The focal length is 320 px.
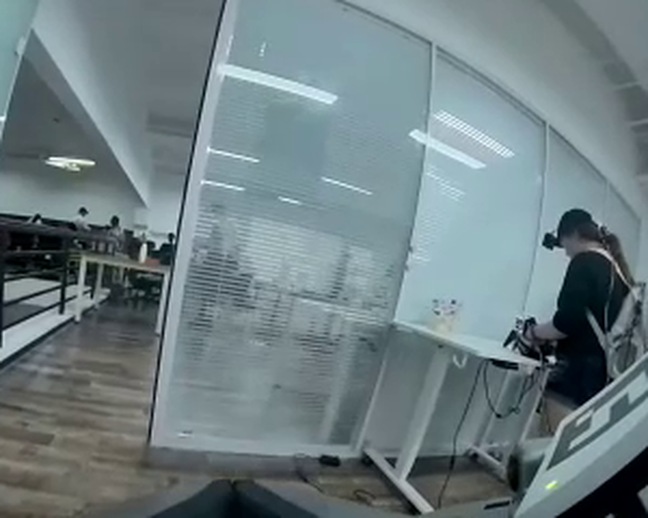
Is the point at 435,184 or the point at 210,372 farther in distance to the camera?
the point at 435,184

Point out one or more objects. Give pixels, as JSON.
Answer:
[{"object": "white desk", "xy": [465, 357]}]

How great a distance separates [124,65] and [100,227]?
1967 mm

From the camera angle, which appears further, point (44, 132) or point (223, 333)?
point (44, 132)

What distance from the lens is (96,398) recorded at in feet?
5.203

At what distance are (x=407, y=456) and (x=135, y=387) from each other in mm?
1869

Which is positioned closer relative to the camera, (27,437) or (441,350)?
(27,437)

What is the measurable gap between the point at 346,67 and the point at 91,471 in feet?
7.881

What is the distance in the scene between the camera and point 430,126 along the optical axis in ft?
6.732

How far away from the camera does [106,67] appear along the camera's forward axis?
9.751 feet

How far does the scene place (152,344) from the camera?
3087 mm

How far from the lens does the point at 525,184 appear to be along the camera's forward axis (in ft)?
8.139

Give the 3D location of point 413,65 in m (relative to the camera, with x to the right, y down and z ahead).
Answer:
(0.587, -1.196, 2.013)

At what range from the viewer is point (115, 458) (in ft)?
3.635

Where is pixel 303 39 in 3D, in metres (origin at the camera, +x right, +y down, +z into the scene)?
(-0.058, -1.196, 1.706)

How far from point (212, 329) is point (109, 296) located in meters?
4.058

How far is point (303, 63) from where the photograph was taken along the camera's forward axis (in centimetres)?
170.1

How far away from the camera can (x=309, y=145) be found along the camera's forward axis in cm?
170.7
